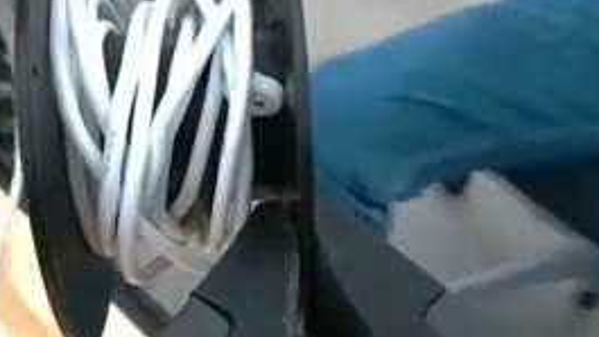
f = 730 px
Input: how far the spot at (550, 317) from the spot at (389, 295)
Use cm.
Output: Roughly 130.7 centimetres.
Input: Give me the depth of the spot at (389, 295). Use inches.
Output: It's about 2.9 inches away.
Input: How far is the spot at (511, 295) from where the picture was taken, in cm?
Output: 132.4 centimetres or so.
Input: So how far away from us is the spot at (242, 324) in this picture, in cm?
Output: Looks like 6.7 centimetres.
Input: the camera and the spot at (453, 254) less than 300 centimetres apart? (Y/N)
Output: Y
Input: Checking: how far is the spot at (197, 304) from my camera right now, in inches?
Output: Looks like 2.8 inches.
